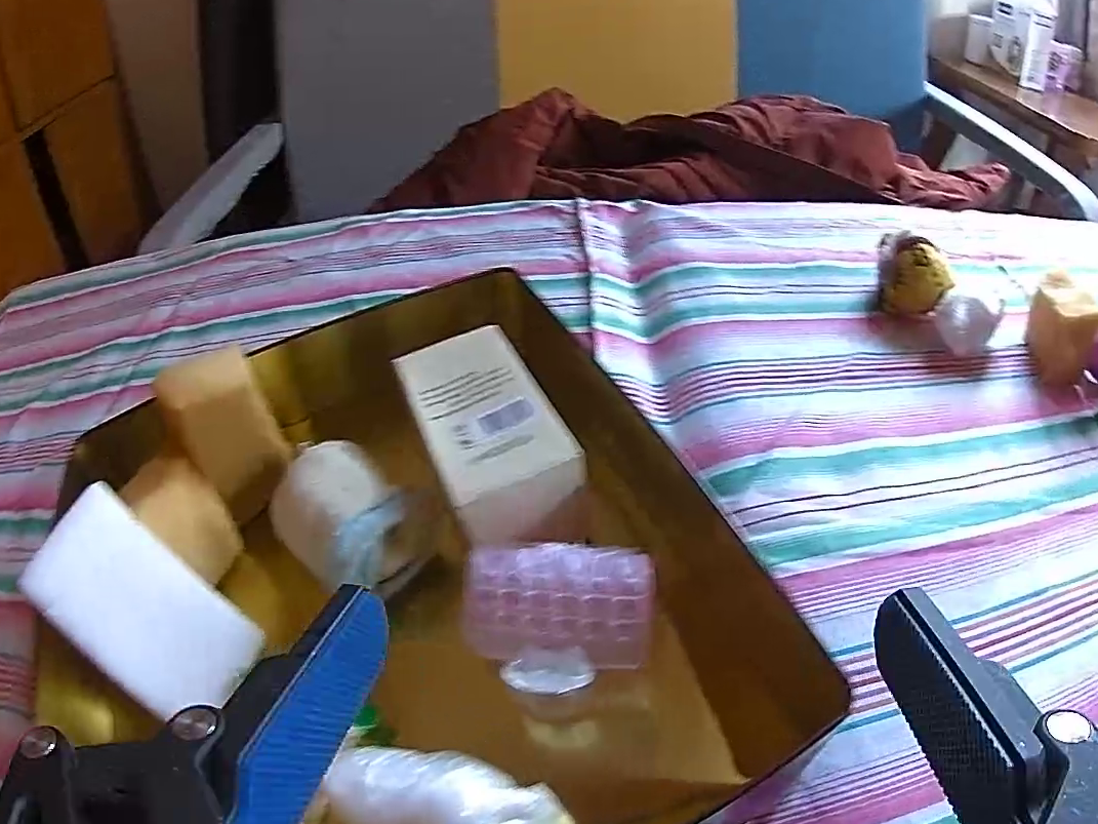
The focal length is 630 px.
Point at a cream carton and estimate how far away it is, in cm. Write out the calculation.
Position in the image: (495, 431)
Edge pixels: (431, 461), (553, 408)
Apparent size = √((553 − 431)² + (461 − 408)²) = 133 px
True size ≈ 5.2 cm
Depth = focal length × true size ÷ apparent size = 630 × 5.2 ÷ 133 = 24.6 cm
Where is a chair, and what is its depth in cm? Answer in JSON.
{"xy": [613, 0], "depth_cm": 83.1}
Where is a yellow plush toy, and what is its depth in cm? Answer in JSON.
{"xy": [916, 277], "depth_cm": 37.6}
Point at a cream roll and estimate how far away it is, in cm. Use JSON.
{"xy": [336, 518], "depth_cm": 22.4}
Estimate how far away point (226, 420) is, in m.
0.239
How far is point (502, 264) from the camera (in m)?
0.436
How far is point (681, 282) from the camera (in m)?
0.417
